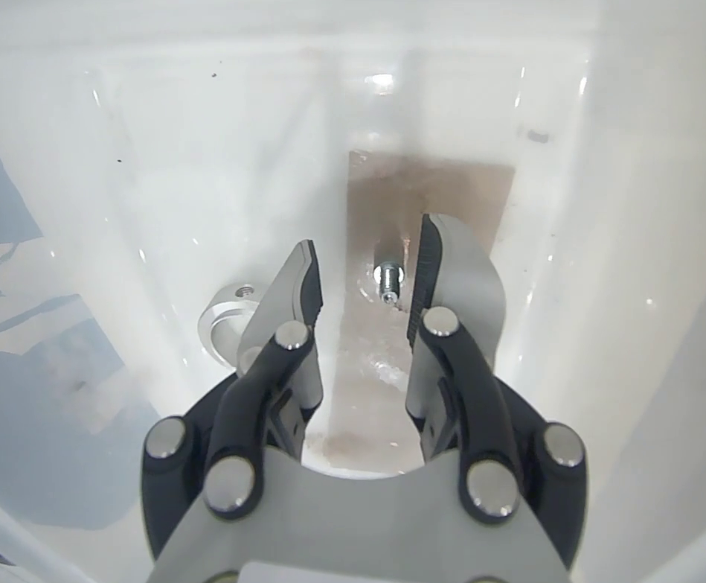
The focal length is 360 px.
So which is further, the spot at column 654, row 434 or the small silver bolt at column 386, row 281? -> spot at column 654, row 434
So which is further, the spot at column 326, row 284 or the spot at column 110, row 353? -> spot at column 110, row 353
So which is further, the spot at column 576, row 256 or the spot at column 456, row 336? -> spot at column 576, row 256
So which is further, the spot at column 512, row 12 or the spot at column 152, row 158? -> spot at column 152, row 158
Determine the distance from the spot at column 326, row 284 to the small silver bolt at column 386, row 281. In inches, please. Digits only. -> 1.2
Distance between the spot at column 654, row 434 and the spot at column 456, row 336 please
In inches, please. Digits only. -> 8.5
What is the Euclidean distance between the spot at column 110, row 353 and the spot at column 152, row 158, in inches? Digits only. -> 4.9
